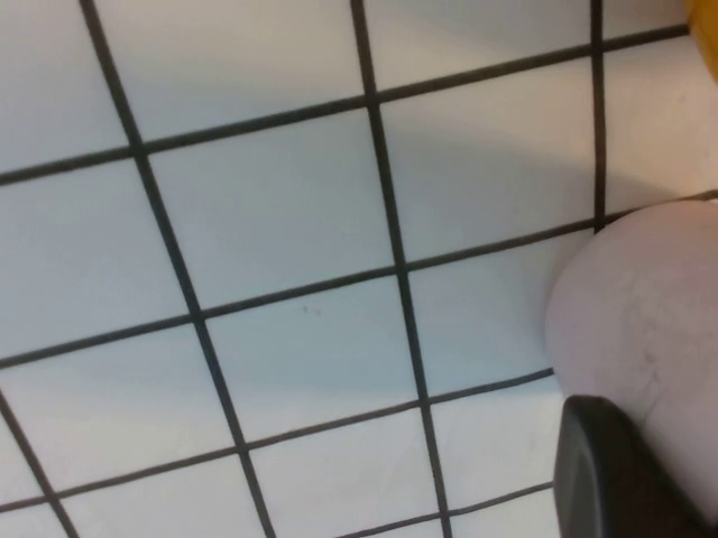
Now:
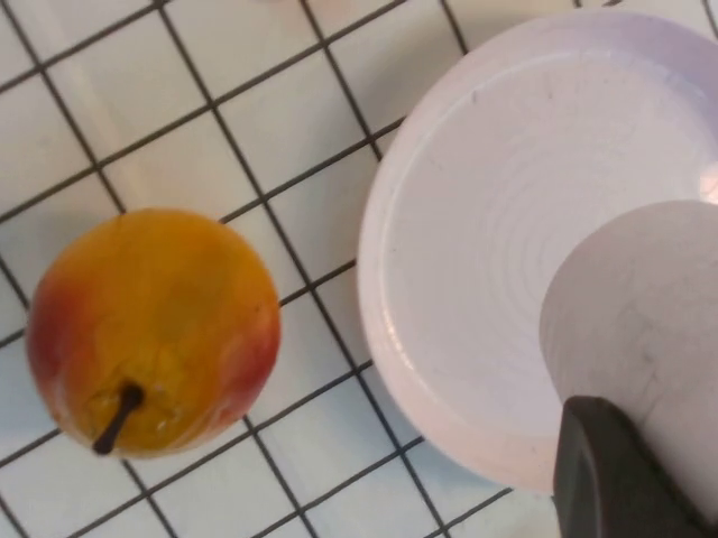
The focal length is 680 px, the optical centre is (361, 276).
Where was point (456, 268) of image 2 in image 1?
out of view
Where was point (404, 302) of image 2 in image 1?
out of view
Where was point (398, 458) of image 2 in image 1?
out of view
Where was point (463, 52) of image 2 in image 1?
out of view
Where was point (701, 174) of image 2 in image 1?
out of view
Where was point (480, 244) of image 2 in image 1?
out of view
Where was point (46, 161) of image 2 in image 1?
out of view
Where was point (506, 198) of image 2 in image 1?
out of view
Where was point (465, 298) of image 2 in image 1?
out of view
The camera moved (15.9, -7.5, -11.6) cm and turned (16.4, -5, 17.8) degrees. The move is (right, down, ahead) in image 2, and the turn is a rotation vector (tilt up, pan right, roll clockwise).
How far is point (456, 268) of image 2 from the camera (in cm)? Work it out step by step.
Match in image 1: out of view, so can't triangulate
Depth by eye ≈ 28.5 cm
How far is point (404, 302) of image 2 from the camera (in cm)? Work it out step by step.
Match in image 1: out of view, so can't triangulate
Depth by eye ≈ 28.2 cm
